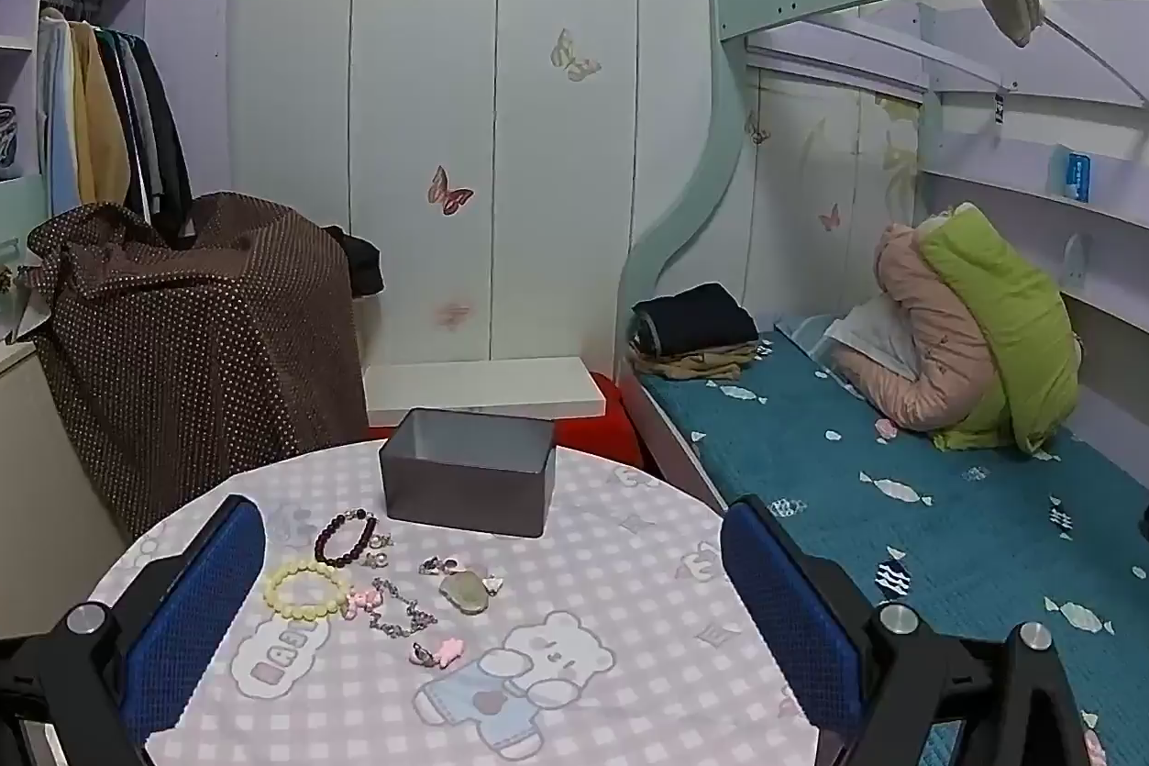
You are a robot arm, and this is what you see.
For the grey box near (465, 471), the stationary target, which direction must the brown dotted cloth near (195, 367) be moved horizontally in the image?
right
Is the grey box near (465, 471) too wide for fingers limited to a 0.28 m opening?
no
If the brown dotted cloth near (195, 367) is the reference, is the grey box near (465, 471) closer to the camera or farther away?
closer
